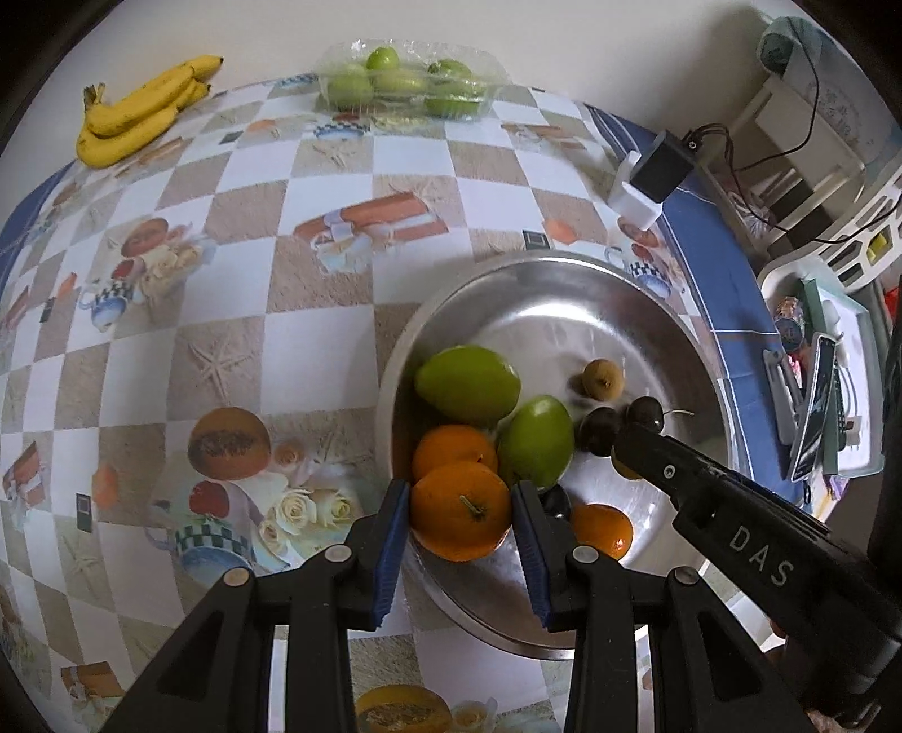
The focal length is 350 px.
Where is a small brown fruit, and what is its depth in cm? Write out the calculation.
Location: (602, 378)
Opposite edges: (603, 358), (603, 401)
Apparent size = 401 - 358 = 43 px
Real size ~ 2.5 cm
Distance from the camera = focal length * real size / apparent size = 350 * 2.5 / 43 = 20.3 cm
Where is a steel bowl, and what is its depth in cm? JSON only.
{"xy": [552, 311], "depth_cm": 21.6}
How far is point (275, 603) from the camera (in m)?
0.060
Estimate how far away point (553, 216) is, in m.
0.251
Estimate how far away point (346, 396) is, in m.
0.179
